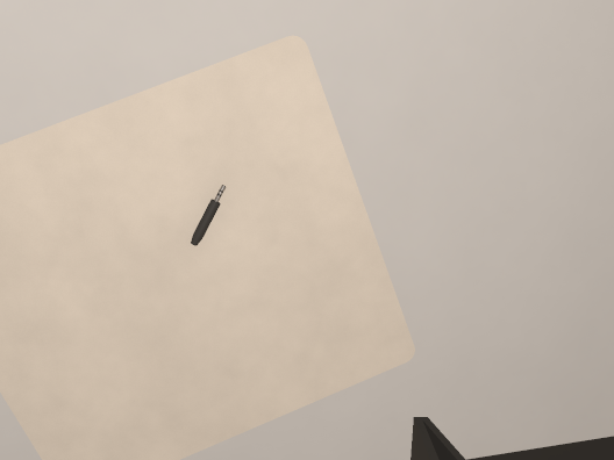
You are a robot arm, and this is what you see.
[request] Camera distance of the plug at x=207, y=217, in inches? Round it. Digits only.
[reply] 16
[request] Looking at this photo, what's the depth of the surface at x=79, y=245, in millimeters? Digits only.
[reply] 401
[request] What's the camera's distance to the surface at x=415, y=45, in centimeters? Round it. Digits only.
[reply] 40
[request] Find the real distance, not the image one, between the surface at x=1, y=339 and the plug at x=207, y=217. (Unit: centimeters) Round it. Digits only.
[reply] 18
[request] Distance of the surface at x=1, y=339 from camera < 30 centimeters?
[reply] no
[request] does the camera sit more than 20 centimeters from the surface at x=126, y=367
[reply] yes
